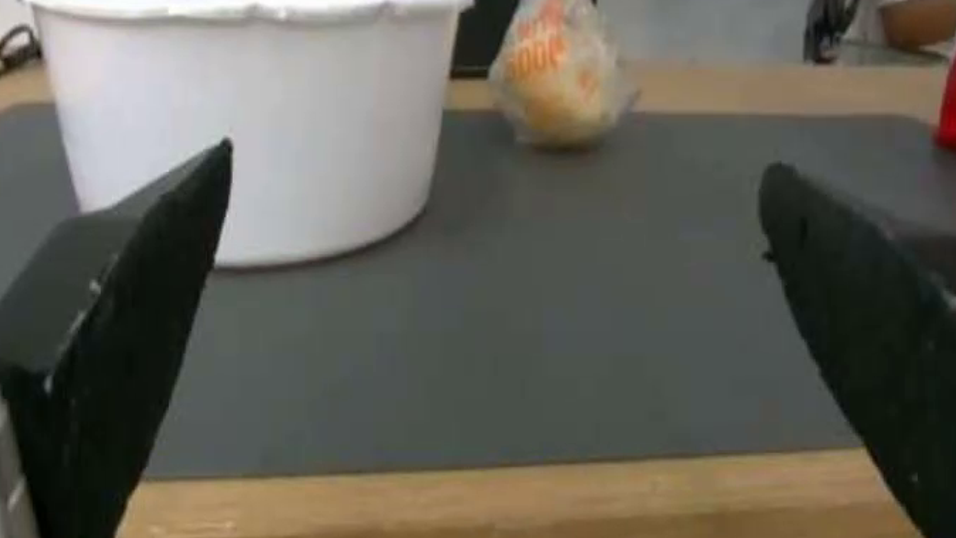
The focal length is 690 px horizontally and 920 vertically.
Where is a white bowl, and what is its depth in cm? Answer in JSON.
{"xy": [315, 64], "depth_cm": 28.0}
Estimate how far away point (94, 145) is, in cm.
29.6
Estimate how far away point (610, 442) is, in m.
0.224
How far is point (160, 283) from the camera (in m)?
0.100
